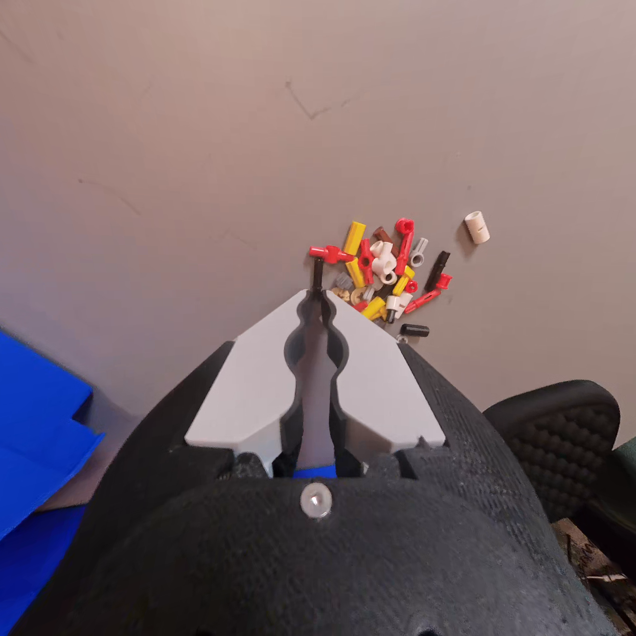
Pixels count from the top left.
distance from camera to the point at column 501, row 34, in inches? The distance between the lens and the point at column 501, row 34 is 4.6 inches.
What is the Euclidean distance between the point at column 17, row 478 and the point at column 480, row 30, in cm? In the real scene, the point at column 17, row 478 and the point at column 480, row 30 are separated by 26.5 centimeters, point to point.
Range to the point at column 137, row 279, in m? From the lens, the point at column 137, row 279 is about 0.139 meters away.
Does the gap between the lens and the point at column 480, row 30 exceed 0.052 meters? Yes
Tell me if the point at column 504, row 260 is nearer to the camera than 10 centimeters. No
